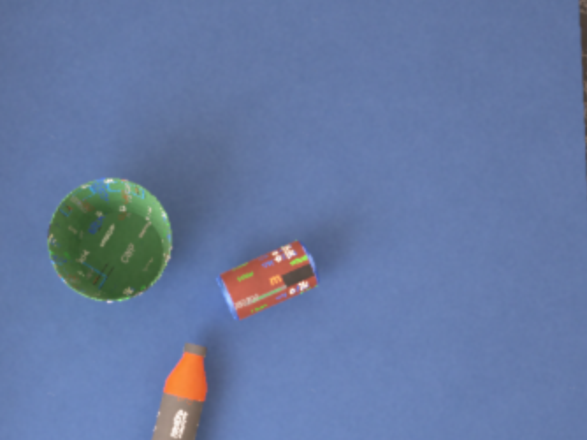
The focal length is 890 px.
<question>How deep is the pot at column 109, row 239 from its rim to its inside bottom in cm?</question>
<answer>12 cm</answer>
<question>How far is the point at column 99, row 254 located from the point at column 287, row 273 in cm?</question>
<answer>26 cm</answer>
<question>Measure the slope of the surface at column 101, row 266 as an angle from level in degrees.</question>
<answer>0°</answer>
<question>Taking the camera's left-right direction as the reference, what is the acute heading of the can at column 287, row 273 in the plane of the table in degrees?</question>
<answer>24°</answer>
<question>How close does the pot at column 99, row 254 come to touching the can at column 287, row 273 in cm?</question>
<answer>7 cm</answer>
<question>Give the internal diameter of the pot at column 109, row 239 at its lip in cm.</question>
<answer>15 cm</answer>
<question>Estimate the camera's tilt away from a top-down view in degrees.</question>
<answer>11°</answer>
